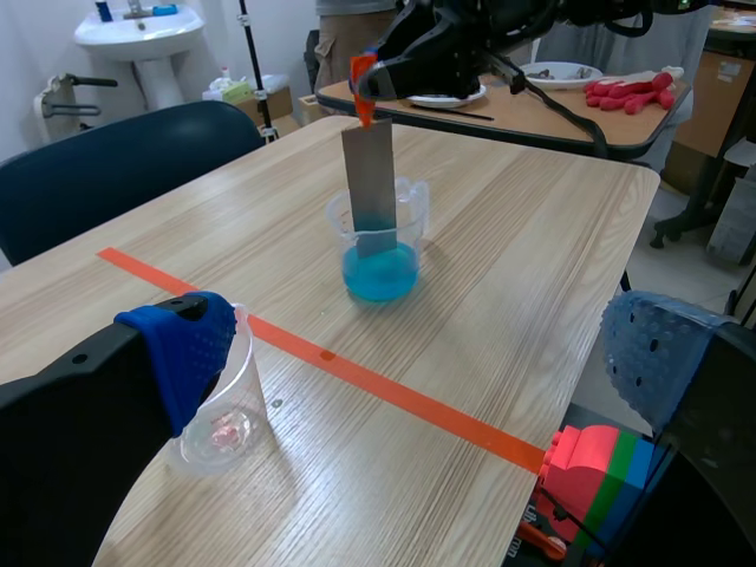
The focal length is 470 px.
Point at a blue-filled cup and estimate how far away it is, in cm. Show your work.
Location: (379, 259)
Opposite edges: (339, 252), (423, 232)
Apparent span = √((423 - 339)² + (252 - 232)²) = 86 px
Real span ≈ 8.0 cm
Distance = focal length · real span / apparent span = 470 · 8.0 / 86 = 43.7 cm
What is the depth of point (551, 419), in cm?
33.5
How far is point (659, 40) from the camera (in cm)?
131.1
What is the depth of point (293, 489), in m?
0.304
